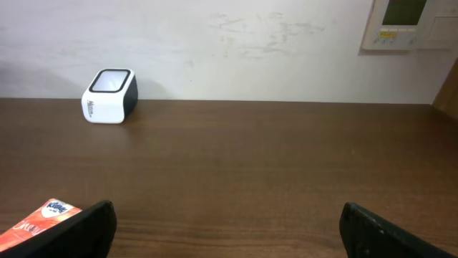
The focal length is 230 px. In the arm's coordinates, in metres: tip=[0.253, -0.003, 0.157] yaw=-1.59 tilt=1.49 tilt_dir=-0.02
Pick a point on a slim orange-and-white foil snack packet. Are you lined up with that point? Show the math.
Slim orange-and-white foil snack packet: pixel (56, 211)
Going straight down, the gripper lands: below the picture
Offset right in the picture ≈ -0.198 m
Offset up in the picture ≈ 0.119 m
Picture right, in the arm's axes = (cos(yaw), sin(yaw)) = (cos(-1.59), sin(-1.59)) = (-0.019, -1.000)
Picture up, in the arm's axes = (-sin(yaw), cos(yaw)) = (1.000, -0.019)
Move = offset right * picture right + offset up * picture up = -0.198 * (-0.019, -1.000) + 0.119 * (1.000, -0.019) = (0.123, 0.196) m
Target = tip + move = (0.253, -0.003) + (0.123, 0.196) = (0.376, 0.193) m
Distance to move = sqrt(0.123^2 + 0.196^2) = 0.231 m
Lined up (within 0.02 m)? 0.231 >= 0.02, so no
